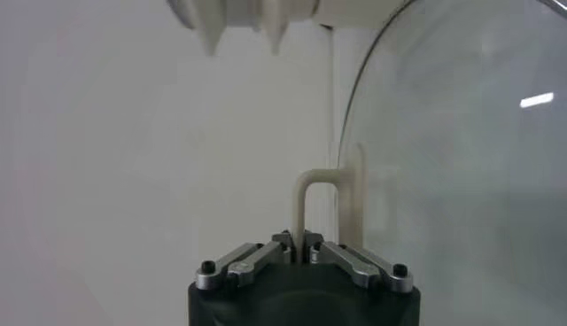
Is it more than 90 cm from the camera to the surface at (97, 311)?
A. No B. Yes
A

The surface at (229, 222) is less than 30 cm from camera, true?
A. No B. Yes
A

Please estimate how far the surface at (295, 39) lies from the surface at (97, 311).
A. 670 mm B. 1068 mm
A

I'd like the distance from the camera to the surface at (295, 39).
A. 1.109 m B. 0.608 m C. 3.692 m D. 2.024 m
B

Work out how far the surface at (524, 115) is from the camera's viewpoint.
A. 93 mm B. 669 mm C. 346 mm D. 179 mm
D

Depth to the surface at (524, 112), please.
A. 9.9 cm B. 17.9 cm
B

